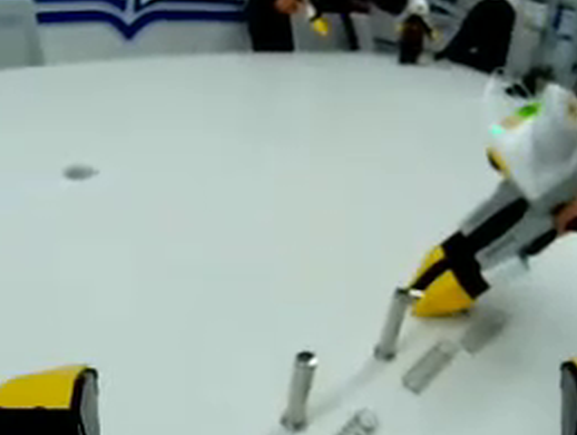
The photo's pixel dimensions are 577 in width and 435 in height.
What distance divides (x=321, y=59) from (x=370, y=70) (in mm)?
170

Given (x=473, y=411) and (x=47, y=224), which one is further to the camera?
(x=47, y=224)

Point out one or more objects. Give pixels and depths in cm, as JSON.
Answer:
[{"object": "pins", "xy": [304, 389], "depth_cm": 24.9}, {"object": "table", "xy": [310, 150], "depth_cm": 67.6}]

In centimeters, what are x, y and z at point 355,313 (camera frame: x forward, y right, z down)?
(37.0, 5.2, 7.7)

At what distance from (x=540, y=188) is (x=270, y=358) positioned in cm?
22.2

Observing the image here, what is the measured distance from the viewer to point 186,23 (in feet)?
7.712

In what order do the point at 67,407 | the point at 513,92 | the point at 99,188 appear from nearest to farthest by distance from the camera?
the point at 67,407 < the point at 99,188 < the point at 513,92

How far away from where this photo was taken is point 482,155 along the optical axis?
76.9cm

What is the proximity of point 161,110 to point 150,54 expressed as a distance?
1.763 m

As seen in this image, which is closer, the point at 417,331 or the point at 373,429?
the point at 373,429

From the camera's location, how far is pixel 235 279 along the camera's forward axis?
390mm

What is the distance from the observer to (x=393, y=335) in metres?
0.316

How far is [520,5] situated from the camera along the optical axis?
73.83 inches

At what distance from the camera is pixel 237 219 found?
0.478 m

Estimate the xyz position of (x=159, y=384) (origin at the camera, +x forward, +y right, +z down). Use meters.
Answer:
(0.282, -0.083, 0.108)

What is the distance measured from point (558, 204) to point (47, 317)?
37.9cm

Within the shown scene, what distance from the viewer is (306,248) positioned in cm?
44.9

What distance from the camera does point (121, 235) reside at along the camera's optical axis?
41.9 centimetres
